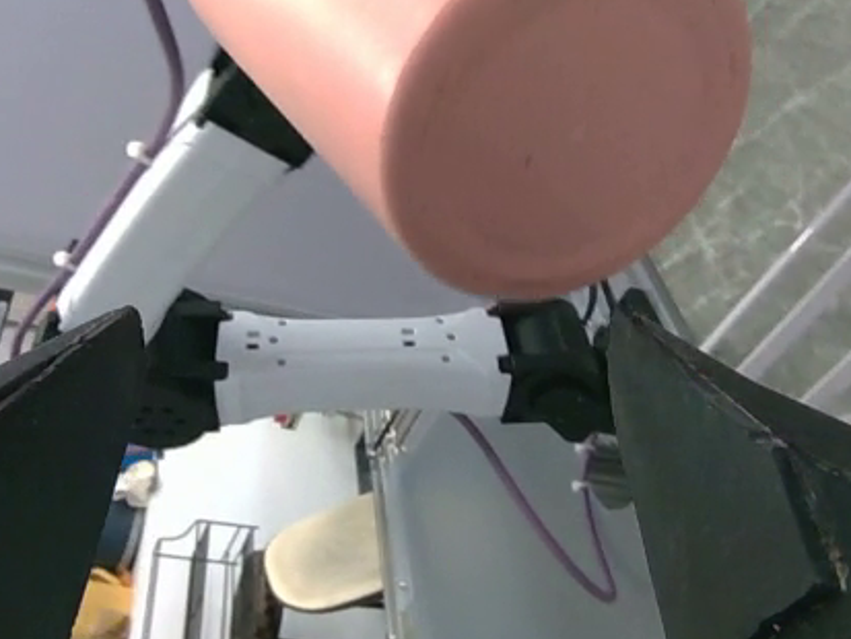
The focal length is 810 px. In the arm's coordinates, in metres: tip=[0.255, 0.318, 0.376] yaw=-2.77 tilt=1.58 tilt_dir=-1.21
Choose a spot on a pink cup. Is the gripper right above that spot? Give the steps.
Pink cup: pixel (505, 52)
Where the gripper would land: right of the image
Offset right in the image ≈ 0.060 m (as if seen from straight overhead; perspective puts the point's pixel left of the landing spot)
Offset up in the image ≈ 0.007 m
Image right, in the arm's axes = (cos(yaw), sin(yaw)) = (cos(-2.77), sin(-2.77)) = (-0.932, -0.363)
Image up, in the arm's axes = (-sin(yaw), cos(yaw)) = (0.363, -0.932)
Move = offset right * image right + offset up * image up = 0.060 * (-0.932, -0.363) + 0.007 * (0.363, -0.932) = (-0.053, -0.028) m
Goal = tip + move = (0.255, 0.318) + (-0.053, -0.028) = (0.202, 0.290) m
Distance to move = sqrt((-0.053)^2 + (-0.028)^2) = 0.060 m
Lined up (within 0.02 m)? 0.060 >= 0.02, so no
